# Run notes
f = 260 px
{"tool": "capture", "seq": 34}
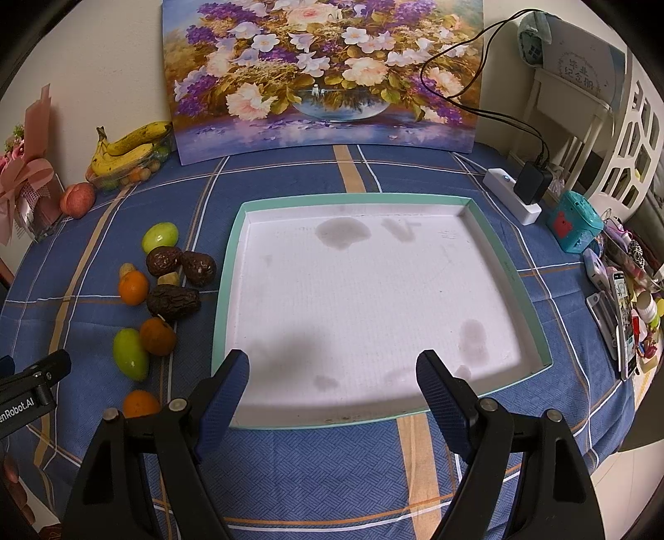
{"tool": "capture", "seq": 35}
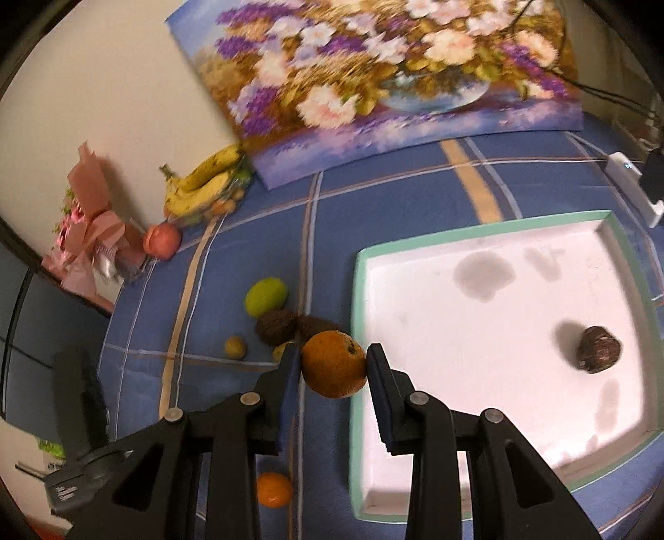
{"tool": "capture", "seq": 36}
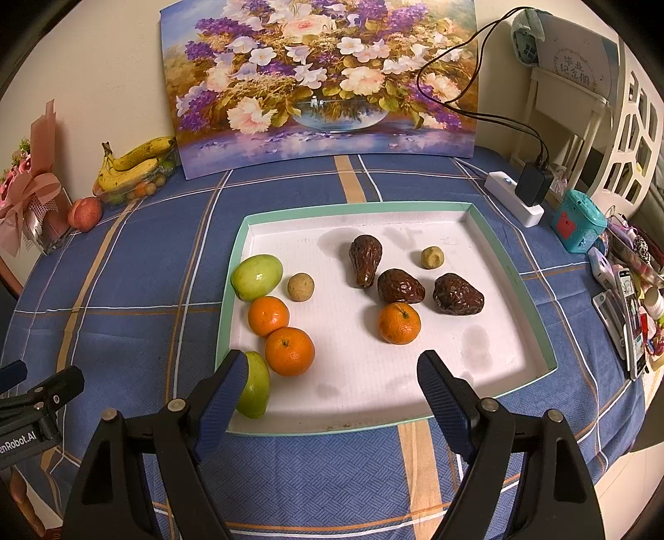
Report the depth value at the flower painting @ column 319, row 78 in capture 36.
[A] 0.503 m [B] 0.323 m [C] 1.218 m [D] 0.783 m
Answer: B
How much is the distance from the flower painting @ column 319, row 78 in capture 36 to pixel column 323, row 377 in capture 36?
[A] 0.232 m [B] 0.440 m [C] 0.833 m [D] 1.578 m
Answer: B
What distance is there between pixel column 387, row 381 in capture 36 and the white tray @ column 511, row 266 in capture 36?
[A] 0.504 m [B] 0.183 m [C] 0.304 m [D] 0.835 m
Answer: B
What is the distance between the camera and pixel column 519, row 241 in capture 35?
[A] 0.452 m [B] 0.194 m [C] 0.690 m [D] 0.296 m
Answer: B
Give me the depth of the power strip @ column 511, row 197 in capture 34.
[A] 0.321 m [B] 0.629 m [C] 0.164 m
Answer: A
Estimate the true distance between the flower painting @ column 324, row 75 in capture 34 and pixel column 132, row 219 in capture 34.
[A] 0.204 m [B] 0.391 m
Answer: B
